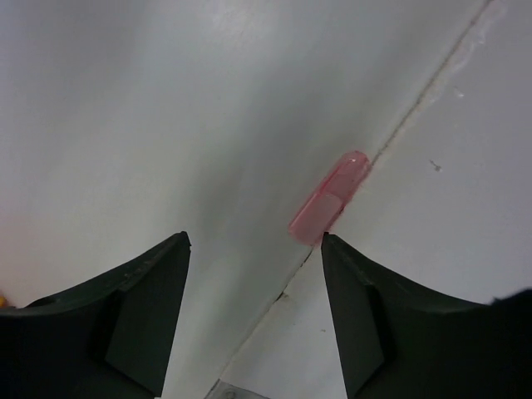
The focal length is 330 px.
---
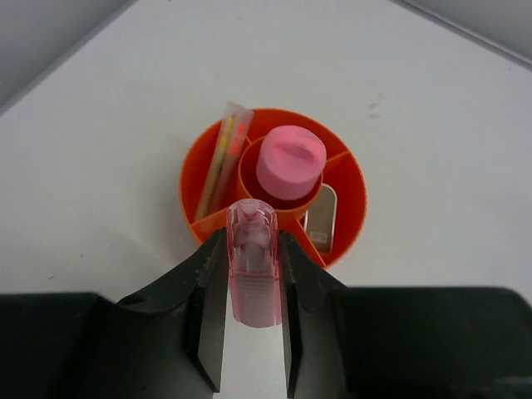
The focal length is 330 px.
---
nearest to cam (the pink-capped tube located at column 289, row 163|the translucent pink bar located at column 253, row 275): The translucent pink bar.
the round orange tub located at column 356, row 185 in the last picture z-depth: 27.7 cm.
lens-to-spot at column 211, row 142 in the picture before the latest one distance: 23.7 cm.
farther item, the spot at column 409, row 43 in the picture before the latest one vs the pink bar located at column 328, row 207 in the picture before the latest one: The pink bar located at column 328, row 207 in the picture before the latest one.
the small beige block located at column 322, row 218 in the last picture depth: 28.7 cm.
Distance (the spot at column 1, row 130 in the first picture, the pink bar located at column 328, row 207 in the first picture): 24.4 cm.
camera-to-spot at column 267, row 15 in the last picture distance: 47.3 cm.
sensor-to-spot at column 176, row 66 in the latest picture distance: 40.9 cm.
